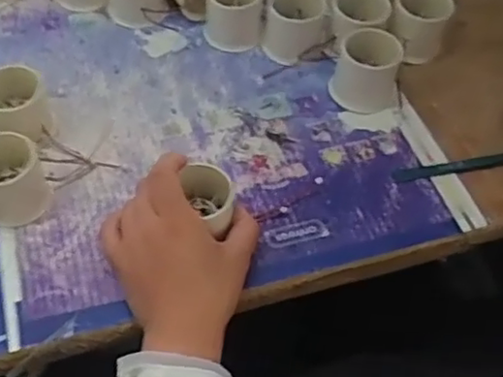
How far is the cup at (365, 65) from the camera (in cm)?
58.0
